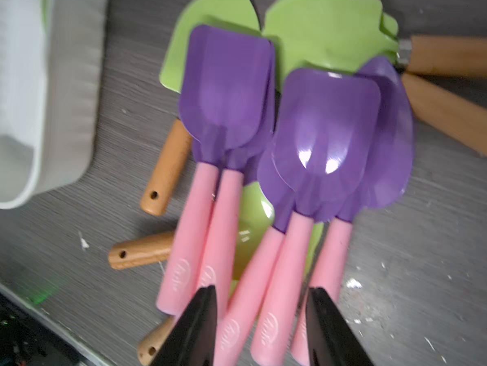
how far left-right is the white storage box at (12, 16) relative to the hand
left 0.291 m
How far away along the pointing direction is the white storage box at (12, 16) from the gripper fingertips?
about 0.273 m
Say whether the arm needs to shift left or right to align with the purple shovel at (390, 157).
right
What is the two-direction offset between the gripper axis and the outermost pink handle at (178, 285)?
left 0.063 m, then down 0.081 m
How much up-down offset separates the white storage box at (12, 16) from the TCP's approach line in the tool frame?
up 0.070 m
